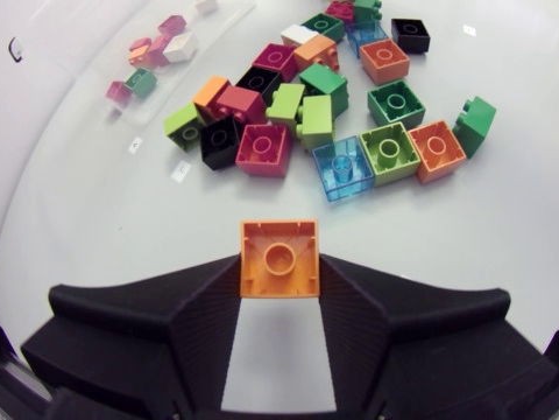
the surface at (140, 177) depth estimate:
23.2cm
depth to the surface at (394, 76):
18.2cm
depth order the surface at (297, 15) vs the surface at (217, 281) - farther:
the surface at (297, 15)
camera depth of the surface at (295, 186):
18.6cm
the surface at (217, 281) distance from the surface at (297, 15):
30.8cm
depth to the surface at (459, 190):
15.2cm
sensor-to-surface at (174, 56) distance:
23.1cm
